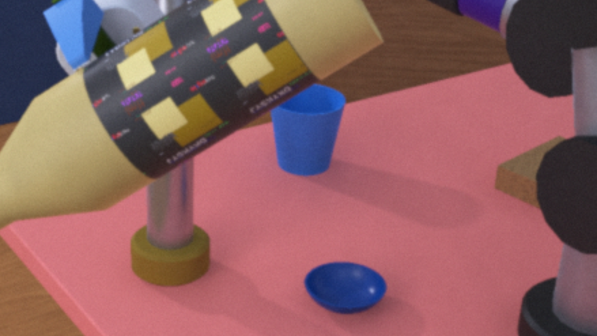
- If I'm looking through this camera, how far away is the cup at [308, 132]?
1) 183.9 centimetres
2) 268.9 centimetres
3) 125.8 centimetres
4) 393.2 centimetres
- 3) 125.8 centimetres
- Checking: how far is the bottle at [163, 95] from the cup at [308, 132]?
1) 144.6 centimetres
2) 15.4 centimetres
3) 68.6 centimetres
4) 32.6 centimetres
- 3) 68.6 centimetres
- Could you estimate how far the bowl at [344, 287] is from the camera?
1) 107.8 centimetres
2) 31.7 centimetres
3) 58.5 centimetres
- 1) 107.8 centimetres
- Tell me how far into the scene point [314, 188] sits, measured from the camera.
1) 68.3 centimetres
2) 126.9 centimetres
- 2) 126.9 centimetres
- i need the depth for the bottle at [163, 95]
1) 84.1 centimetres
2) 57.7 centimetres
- 2) 57.7 centimetres
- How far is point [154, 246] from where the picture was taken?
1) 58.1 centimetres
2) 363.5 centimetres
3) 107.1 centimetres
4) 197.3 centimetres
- 3) 107.1 centimetres
